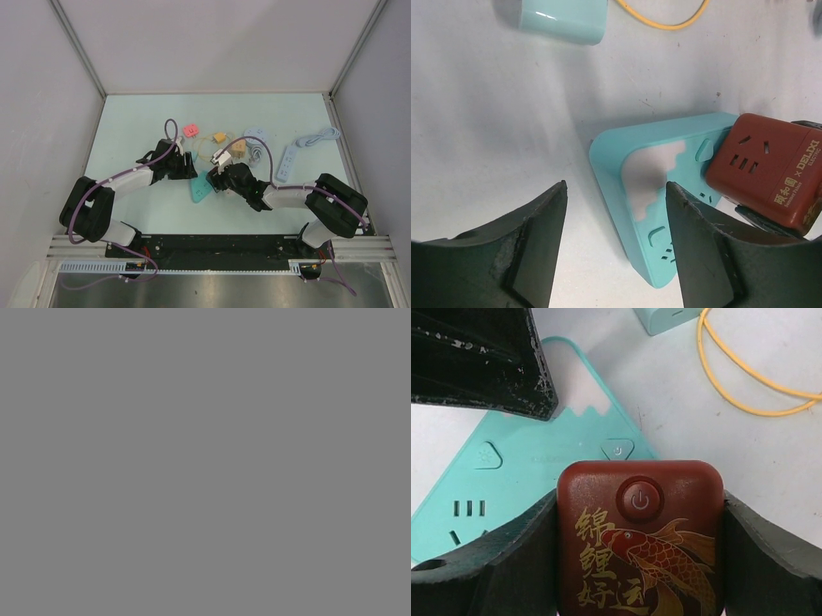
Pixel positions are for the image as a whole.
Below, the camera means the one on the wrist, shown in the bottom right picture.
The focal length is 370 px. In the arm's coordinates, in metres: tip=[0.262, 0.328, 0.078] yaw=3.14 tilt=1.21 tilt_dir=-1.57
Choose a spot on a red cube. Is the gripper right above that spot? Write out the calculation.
Red cube: pixel (640, 539)
Where the gripper would land: (640, 498)
Offset right in the image ≈ 0.000 m
Offset up in the image ≈ -0.018 m
Image right, in the arm's axes = (cos(yaw), sin(yaw)) = (cos(3.14), sin(3.14)) = (-1.000, 0.002)
Image up, in the arm's axes = (-sin(yaw), cos(yaw)) = (-0.002, -1.000)
Move = offset right × image right + offset up × image up = 0.000 × (-1.000, 0.002) + (-0.018) × (-0.002, -1.000) = (0.000, 0.018) m
Goal = tip + move = (0.262, 0.328) + (0.000, 0.018) = (0.262, 0.346) m
Length of the move = √(0.000² + 0.018²) = 0.018 m
Lined up (within 0.02 m)? 0.018 < 0.02, so yes
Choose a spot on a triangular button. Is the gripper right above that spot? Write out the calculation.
Triangular button: pixel (617, 447)
Where the gripper would land: (640, 498)
Offset right in the image ≈ -0.013 m
Offset up in the image ≈ 0.032 m
Image right, in the arm's axes = (cos(yaw), sin(yaw)) = (cos(3.14), sin(3.14)) = (-1.000, 0.002)
Image up, in the arm's axes = (-sin(yaw), cos(yaw)) = (-0.002, -1.000)
Move = offset right × image right + offset up × image up = -0.013 × (-1.000, 0.002) + 0.032 × (-0.002, -1.000) = (0.013, -0.032) m
Goal = tip + move = (0.262, 0.328) + (0.013, -0.032) = (0.275, 0.296) m
Length of the move = √(0.013² + (-0.032)²) = 0.035 m
Lined up (within 0.02 m)? 0.035 ≥ 0.02, so no
